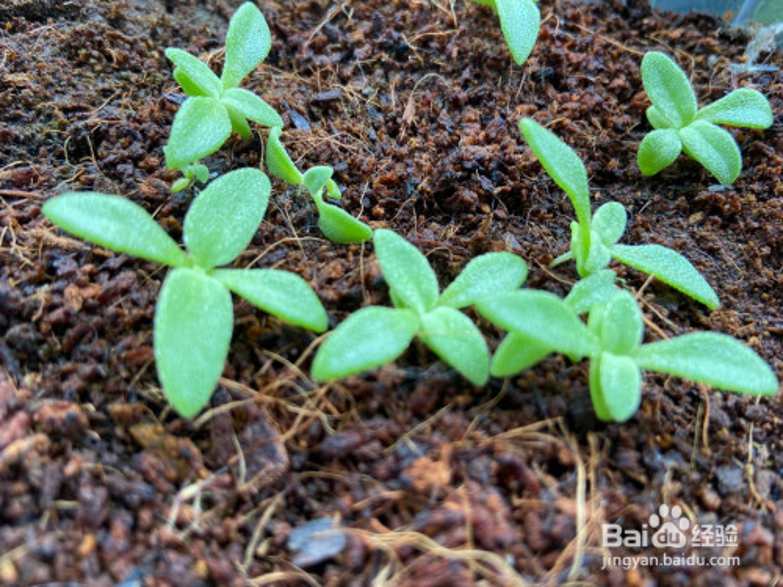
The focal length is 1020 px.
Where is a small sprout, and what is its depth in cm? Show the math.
Location: (617, 348)
Endpoints: (476, 307), (777, 382)
Size in the image = √((777 - 476)² + (382 - 307)²) = 310 px
True size ≈ 3.0 cm
Distance from the camera = focal length · true size / size in the image = 1020 · 3.0 / 310 = 9.9 cm
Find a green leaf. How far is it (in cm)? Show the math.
Location: (191, 338)
Endpoints: (187, 417), (194, 271)
Size in the image = √((194 - 187)² + (417 - 271)²) = 146 px
True size ≈ 1.4 cm
Distance from the camera = focal length · true size / size in the image = 1020 · 1.4 / 146 = 9.8 cm
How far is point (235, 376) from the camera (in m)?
0.10
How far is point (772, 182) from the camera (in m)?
0.13
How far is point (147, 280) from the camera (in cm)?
10.9
